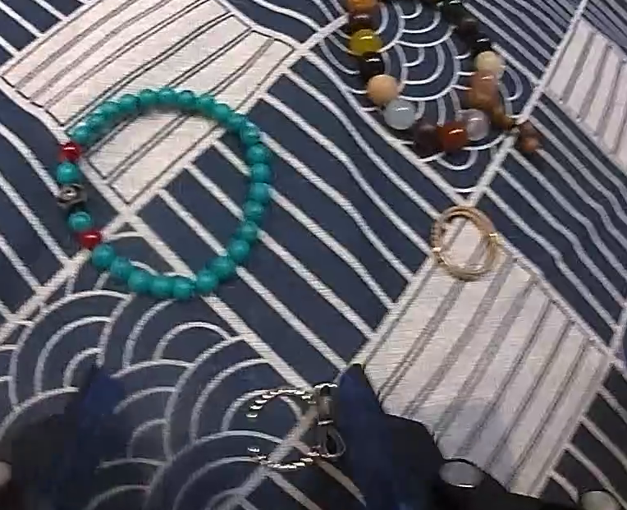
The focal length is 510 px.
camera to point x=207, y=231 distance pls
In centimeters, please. 13.4 centimeters
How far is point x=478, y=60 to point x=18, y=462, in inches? 7.3 inches
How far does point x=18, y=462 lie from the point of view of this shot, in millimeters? 73 millimeters
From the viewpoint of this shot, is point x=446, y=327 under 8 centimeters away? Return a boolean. false
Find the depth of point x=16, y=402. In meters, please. 0.108 meters
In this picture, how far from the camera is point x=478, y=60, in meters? 0.172 meters
